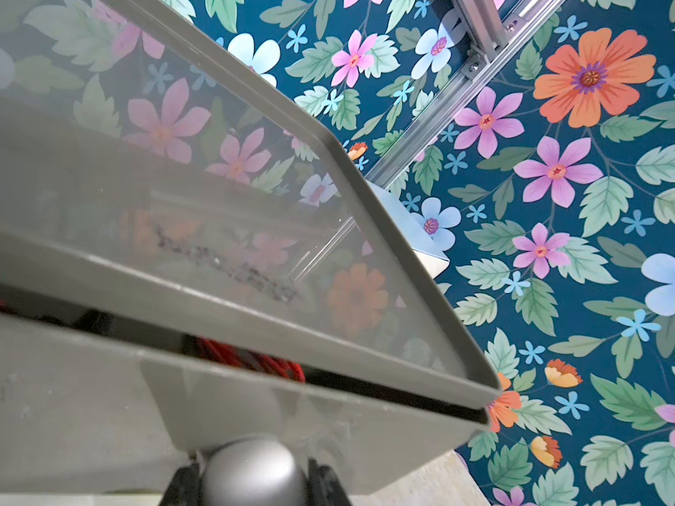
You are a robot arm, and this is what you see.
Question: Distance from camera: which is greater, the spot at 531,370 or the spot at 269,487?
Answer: The spot at 531,370 is farther.

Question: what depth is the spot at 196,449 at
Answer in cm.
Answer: That's 8.9 centimeters.

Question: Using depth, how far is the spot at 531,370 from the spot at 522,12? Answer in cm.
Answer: Roughly 48.9 centimeters in a straight line.

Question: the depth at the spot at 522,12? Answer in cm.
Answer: The depth is 62.8 centimeters.

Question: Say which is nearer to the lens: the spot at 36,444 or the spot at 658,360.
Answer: It's the spot at 36,444.

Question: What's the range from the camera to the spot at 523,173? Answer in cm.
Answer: It's roughly 64.7 centimeters from the lens.

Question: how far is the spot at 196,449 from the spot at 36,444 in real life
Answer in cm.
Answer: Best guess: 3.6 centimeters.

